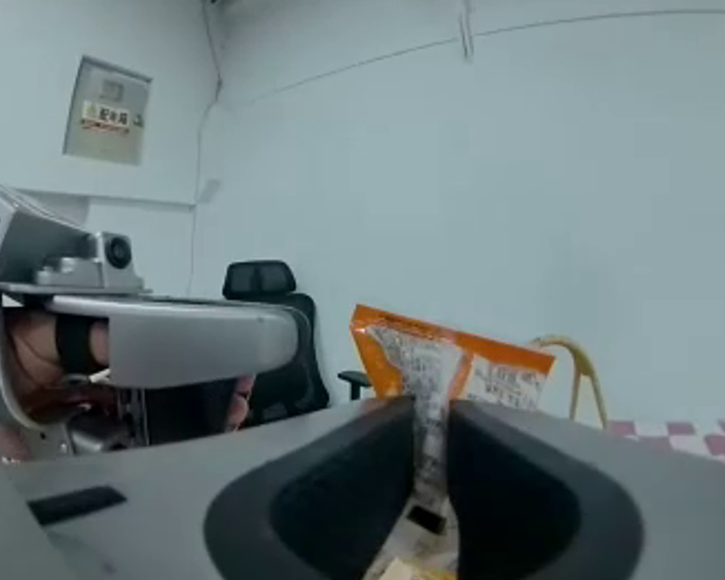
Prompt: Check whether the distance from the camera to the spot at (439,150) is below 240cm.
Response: Yes

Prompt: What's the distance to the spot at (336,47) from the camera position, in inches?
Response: Roughly 56.7in

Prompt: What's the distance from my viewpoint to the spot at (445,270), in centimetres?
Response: Roughly 131.9cm

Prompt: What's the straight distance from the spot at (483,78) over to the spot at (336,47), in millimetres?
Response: Roughly 819mm

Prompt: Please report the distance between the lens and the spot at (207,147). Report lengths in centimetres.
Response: Roughly 201.1cm

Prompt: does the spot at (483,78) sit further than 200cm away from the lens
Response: No

